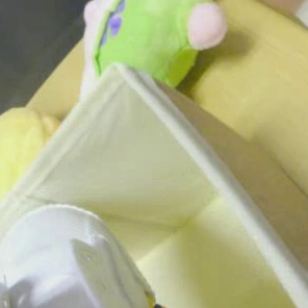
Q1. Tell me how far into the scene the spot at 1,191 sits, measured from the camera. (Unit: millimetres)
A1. 384 millimetres

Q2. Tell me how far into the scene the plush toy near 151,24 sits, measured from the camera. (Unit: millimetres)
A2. 282 millimetres

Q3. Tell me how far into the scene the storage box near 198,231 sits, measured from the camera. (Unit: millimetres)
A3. 269 millimetres

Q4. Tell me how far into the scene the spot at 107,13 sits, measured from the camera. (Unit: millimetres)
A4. 296 millimetres

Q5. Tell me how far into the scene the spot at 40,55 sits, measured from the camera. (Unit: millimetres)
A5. 716 millimetres

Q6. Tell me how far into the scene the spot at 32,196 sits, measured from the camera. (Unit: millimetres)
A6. 190 millimetres

